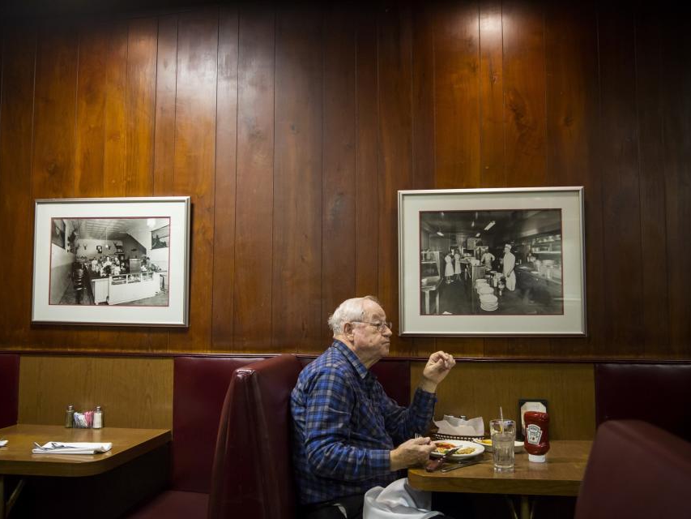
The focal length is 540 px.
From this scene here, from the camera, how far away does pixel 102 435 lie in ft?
8.89

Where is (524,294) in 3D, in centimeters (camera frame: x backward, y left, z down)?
(-285, -94, 19)

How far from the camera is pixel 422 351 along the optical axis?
287 cm

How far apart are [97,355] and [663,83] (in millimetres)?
3426

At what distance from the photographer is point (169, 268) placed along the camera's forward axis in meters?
3.03

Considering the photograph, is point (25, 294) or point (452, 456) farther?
point (25, 294)

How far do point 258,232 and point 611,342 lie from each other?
1.96 metres

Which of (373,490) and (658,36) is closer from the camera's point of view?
(373,490)

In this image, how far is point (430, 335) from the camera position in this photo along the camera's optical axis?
2.86 m

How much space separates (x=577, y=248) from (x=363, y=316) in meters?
1.24

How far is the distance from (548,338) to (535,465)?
884 mm

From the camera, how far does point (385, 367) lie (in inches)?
111

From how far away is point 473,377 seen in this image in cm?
283

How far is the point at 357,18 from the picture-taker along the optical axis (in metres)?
3.05

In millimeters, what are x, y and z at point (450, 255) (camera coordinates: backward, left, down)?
(-2900, -565, -24)

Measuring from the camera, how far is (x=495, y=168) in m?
2.92

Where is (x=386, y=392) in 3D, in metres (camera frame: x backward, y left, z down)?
(-2.80, -0.21, 0.69)

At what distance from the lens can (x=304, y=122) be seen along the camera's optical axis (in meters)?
3.05

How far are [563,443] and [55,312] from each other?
284 centimetres

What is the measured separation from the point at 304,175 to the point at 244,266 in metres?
0.61
